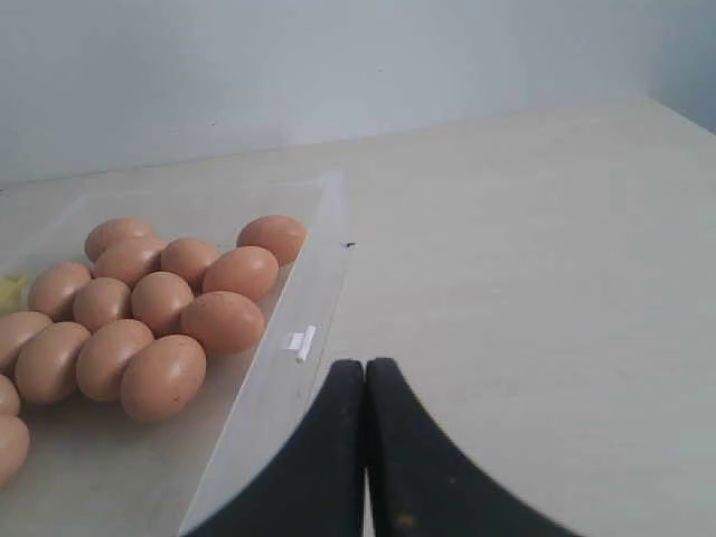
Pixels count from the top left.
camera depth of the brown eggs at pixel (163, 302) = 38cm.
measured depth of point (41, 169) = 69cm.
viewer distance to point (627, 163) = 57cm.
